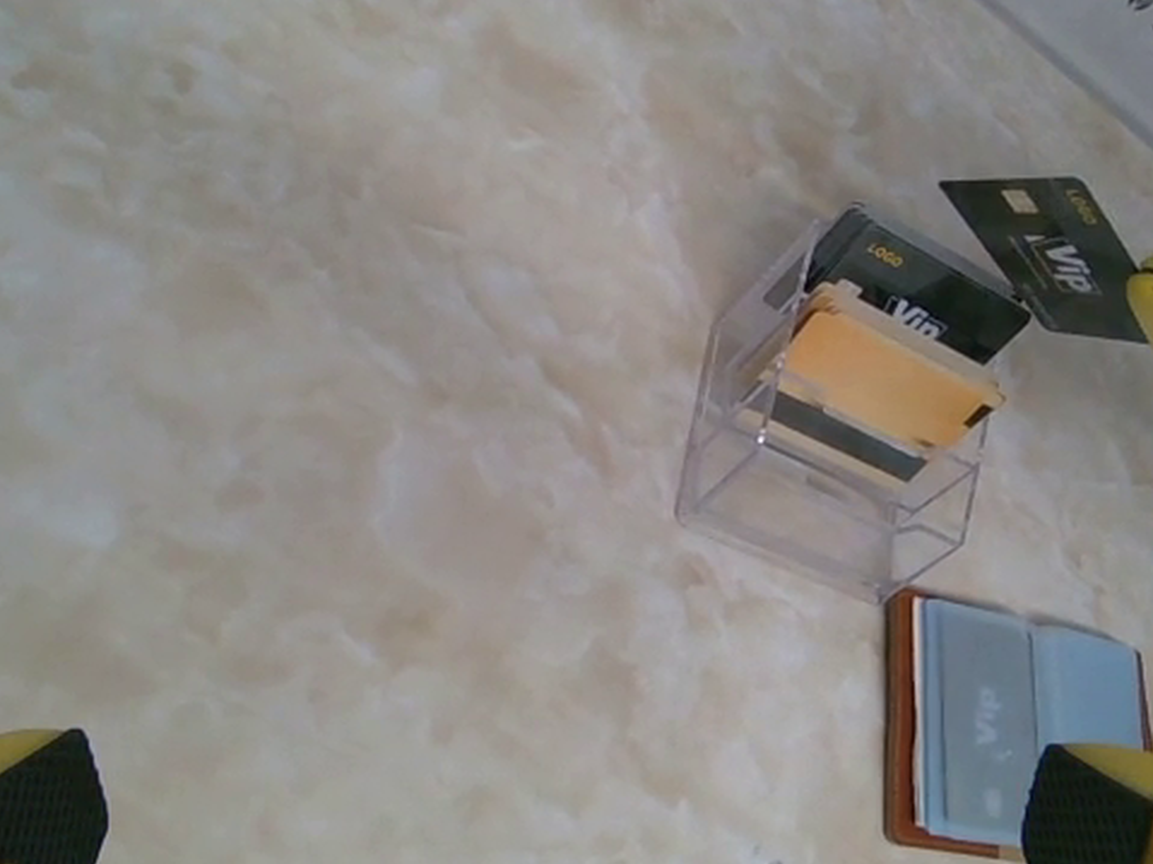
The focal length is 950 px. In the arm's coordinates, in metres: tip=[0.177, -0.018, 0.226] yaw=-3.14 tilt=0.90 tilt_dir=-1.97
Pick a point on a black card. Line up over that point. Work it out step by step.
Black card: pixel (1045, 232)
Spot straight below the gripper: (232, 782)
Error right in the image ≈ 0.210 m
Error up in the image ≈ 0.167 m
Image right, in the arm's axes = (cos(yaw), sin(yaw)) = (cos(-3.14), sin(-3.14)) = (-1.000, -0.002)
Image up, in the arm's axes = (-sin(yaw), cos(yaw)) = (0.002, -1.000)
Move = error right × image right + error up × image up = 0.210 × (-1.000, -0.002) + 0.167 × (0.002, -1.000) = (-0.210, -0.167) m
New position = tip + move = (0.177, -0.018) + (-0.210, -0.167) = (-0.033, -0.185) m
Distance to move = √((-0.210)² + (-0.167)²) = 0.268 m
Lined up before moving (within 0.02 m)? 0.268 ≥ 0.02, so no
